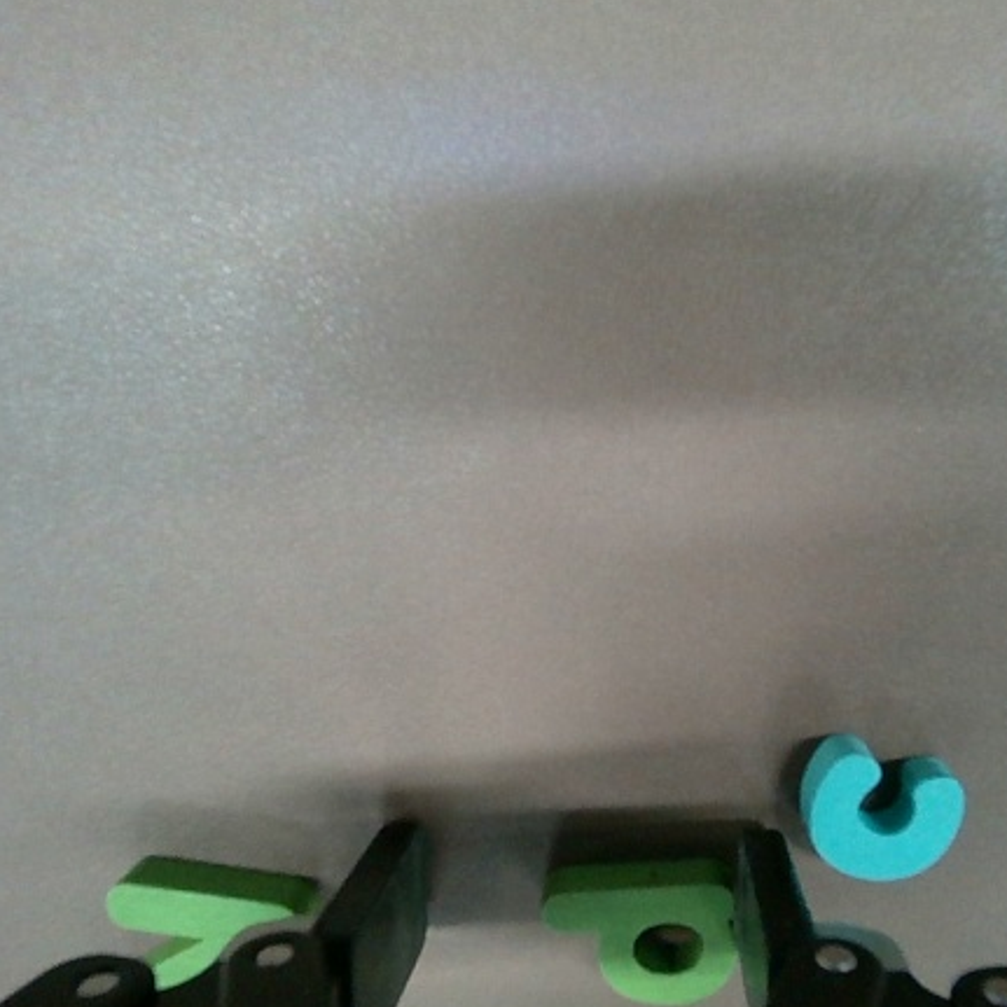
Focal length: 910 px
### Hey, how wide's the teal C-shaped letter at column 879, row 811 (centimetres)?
Approx. 2.6 cm.

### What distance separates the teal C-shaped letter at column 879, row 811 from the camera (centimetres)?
Approx. 15.2 cm.

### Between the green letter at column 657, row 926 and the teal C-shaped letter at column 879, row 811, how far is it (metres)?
Approx. 0.043 m.

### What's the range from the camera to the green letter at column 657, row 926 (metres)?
Approx. 0.157 m.

